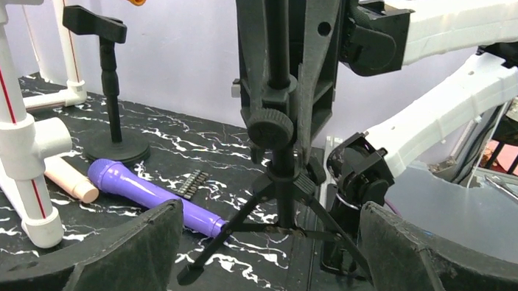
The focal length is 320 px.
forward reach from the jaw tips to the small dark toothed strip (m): 0.257
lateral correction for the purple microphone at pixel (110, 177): left
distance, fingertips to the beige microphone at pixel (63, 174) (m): 0.439
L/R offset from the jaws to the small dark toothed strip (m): left: 0.131
